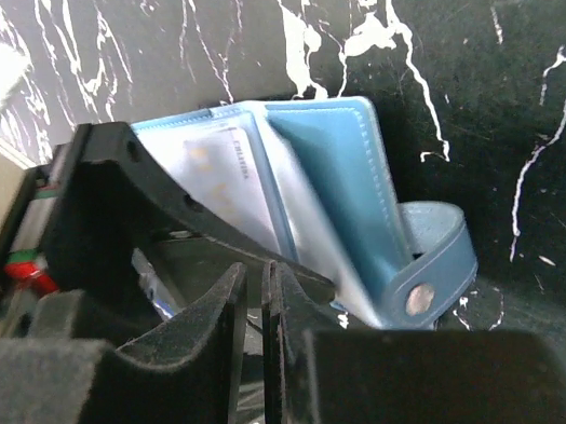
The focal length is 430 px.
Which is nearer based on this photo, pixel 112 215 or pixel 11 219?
pixel 11 219

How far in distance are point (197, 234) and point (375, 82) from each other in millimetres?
84

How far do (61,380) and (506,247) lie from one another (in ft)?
0.457

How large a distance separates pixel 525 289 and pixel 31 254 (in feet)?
0.493

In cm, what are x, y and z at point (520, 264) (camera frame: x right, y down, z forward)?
(7.7, 1.7, 13.7)

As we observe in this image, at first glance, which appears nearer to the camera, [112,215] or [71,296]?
[71,296]

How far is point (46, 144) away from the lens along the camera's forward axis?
0.417 meters

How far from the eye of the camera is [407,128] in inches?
5.66

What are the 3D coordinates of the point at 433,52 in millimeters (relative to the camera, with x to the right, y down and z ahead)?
(45, -47, 127)

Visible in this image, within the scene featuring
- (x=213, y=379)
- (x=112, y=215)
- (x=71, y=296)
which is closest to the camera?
(x=213, y=379)

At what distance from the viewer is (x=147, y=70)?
23.6cm

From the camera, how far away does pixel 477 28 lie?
116mm

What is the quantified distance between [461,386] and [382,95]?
0.414ft

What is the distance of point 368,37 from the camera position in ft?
0.456

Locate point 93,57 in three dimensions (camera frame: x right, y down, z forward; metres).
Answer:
(-0.122, -0.100, 0.273)

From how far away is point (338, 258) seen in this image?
0.181 m

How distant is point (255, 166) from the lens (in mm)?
191

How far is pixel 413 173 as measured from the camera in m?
0.150

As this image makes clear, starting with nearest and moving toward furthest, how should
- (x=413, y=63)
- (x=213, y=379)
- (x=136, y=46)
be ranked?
1. (x=213, y=379)
2. (x=413, y=63)
3. (x=136, y=46)

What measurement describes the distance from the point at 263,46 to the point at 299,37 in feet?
0.067

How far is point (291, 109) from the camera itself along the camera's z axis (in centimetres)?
16.6

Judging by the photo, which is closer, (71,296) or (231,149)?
(71,296)

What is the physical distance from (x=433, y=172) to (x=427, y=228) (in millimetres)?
20
